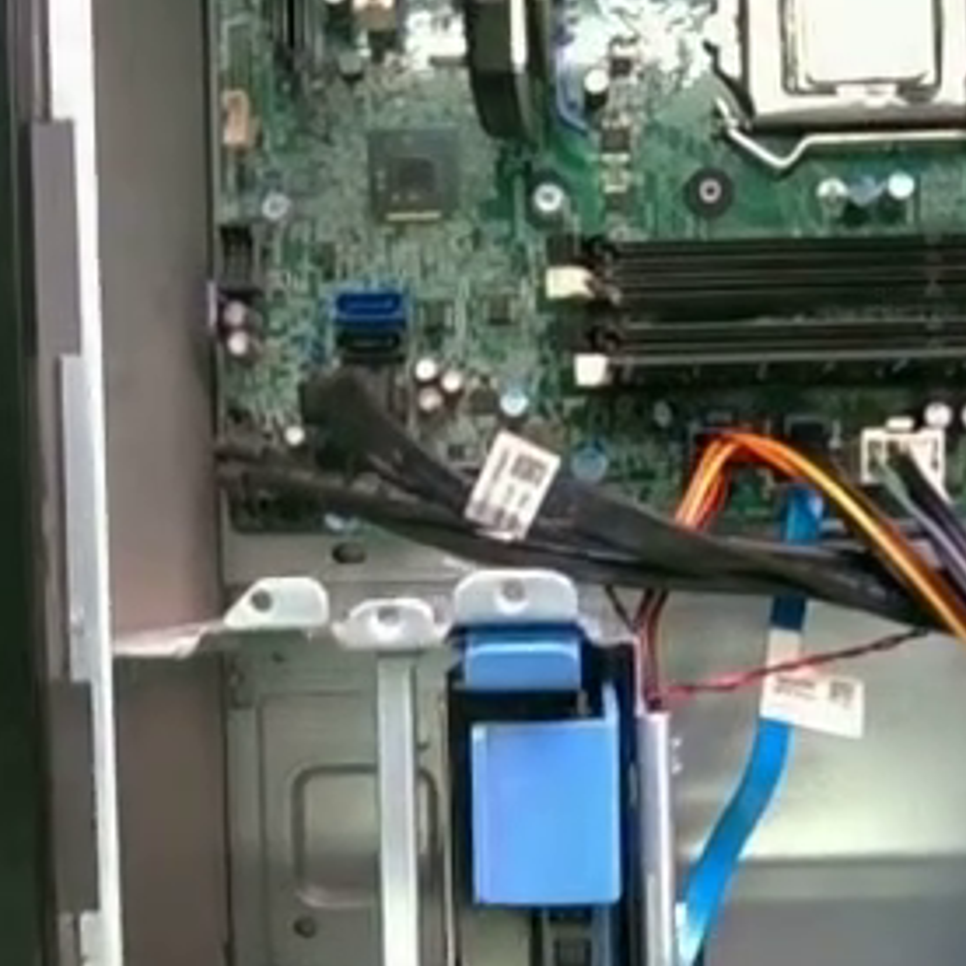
Q1. Looking at the blue latch at (547, 803), how wide is it?
A1. 2.1 centimeters

Q2. Camera distance of the motherboard?
a: 33.2 centimeters
b: 69.9 centimeters
c: 7.5 centimeters
d: 15.8 centimeters
A2. a

Q3. Please estimate the real-world length of the blue latch at (547, 803), taking its longest visible dimension.
a: 6.1 centimeters
b: 4.0 centimeters
A3. b

Q4. How far apart, point to point, are the blue latch at (547, 803) and the motherboard at (680, 96)?
a: 11.9 centimeters
b: 6.9 centimeters
c: 35.3 centimeters
d: 20.5 centimeters
A4. d

